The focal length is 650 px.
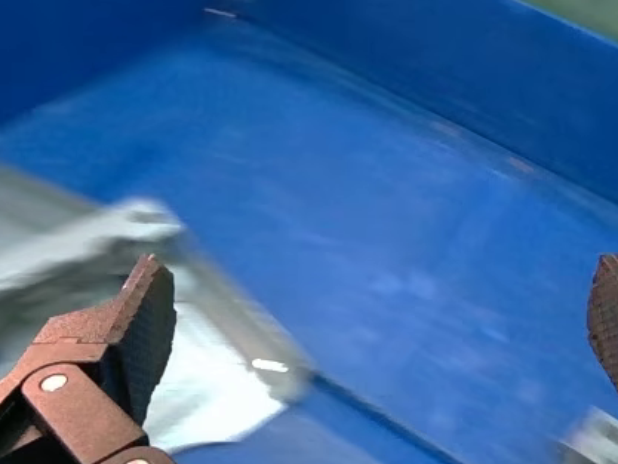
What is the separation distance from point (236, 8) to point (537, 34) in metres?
0.231

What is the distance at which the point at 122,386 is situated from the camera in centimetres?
11.6

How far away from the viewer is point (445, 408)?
0.952 feet

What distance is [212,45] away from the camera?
474mm

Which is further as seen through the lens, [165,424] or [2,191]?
[2,191]

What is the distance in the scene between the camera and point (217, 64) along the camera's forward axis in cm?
45.6

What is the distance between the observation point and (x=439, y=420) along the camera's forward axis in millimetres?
285

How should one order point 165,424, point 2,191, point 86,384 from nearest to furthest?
1. point 86,384
2. point 165,424
3. point 2,191

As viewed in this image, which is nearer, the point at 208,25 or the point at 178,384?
the point at 178,384

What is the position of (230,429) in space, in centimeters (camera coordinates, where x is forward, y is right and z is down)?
(25.9, -3.1, 7.9)

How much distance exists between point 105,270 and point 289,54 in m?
0.261

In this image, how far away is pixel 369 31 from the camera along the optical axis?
46.9 cm

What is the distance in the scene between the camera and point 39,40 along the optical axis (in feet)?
1.212

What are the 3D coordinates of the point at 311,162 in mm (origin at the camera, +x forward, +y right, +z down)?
(399, 2, -43)

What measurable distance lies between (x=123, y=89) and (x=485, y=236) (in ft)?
0.800

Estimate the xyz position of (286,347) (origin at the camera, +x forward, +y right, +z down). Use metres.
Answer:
(0.286, -0.010, 0.051)

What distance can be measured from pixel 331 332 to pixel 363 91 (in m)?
0.225

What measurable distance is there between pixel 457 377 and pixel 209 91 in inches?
9.76

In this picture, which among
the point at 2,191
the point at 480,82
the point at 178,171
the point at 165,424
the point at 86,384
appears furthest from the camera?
the point at 480,82

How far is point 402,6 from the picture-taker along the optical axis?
0.449m

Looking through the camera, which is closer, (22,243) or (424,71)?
(22,243)

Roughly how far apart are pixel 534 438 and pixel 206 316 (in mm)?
159

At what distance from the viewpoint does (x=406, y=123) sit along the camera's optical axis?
1.488 feet
